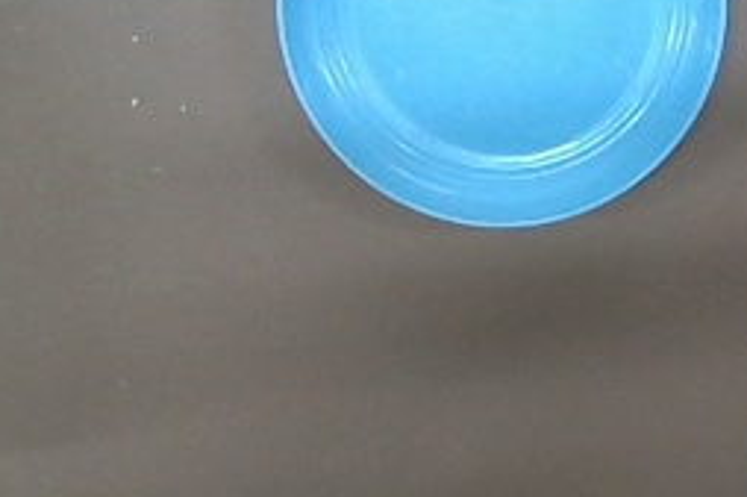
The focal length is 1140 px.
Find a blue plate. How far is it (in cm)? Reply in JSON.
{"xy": [504, 4], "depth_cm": 52.0}
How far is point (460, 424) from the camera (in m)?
0.568
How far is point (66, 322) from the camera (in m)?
0.560
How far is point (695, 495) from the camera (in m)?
0.574
